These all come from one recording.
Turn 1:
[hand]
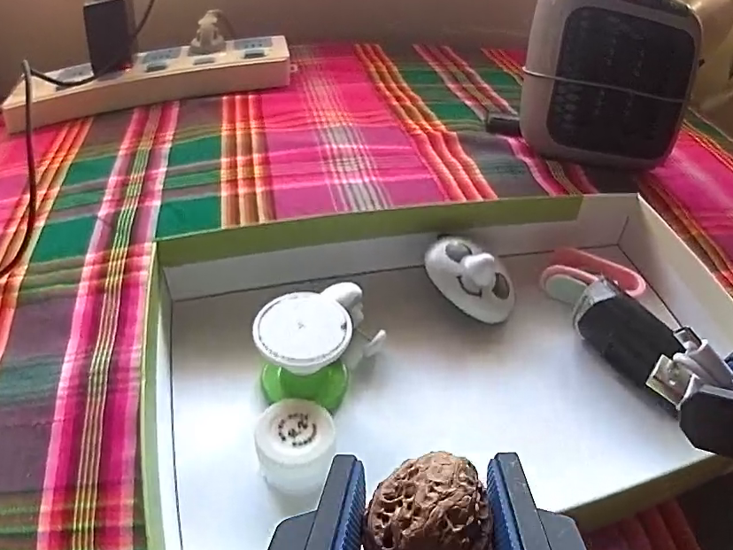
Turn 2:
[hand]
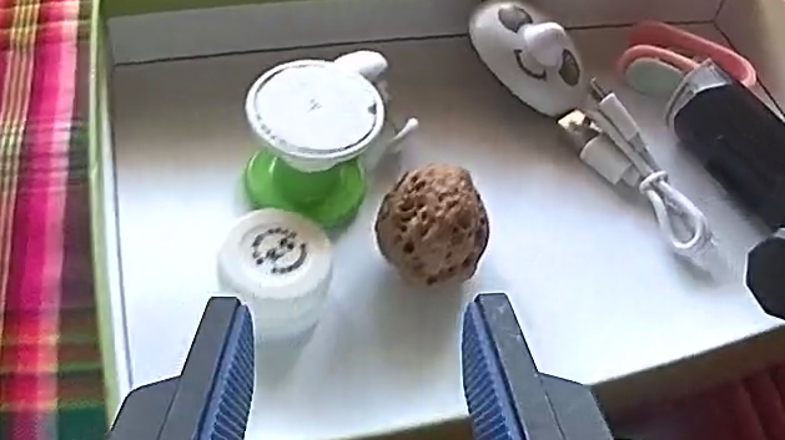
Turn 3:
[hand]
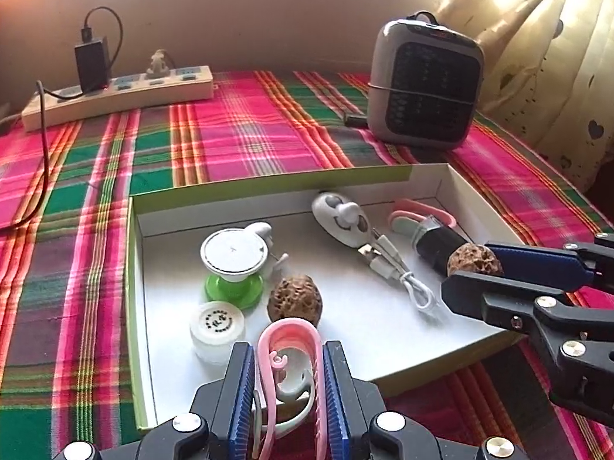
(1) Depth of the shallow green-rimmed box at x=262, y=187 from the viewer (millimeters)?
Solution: Roughly 231 millimeters.
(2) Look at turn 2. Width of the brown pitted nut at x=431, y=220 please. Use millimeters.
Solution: Roughly 27 millimeters.
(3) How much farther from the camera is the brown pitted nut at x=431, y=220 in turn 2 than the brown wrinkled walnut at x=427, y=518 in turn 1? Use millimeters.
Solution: 77 millimeters.
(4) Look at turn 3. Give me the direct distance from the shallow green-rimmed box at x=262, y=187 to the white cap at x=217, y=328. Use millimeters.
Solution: Roughly 104 millimeters.
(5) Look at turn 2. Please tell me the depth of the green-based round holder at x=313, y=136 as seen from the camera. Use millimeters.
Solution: Roughly 184 millimeters.
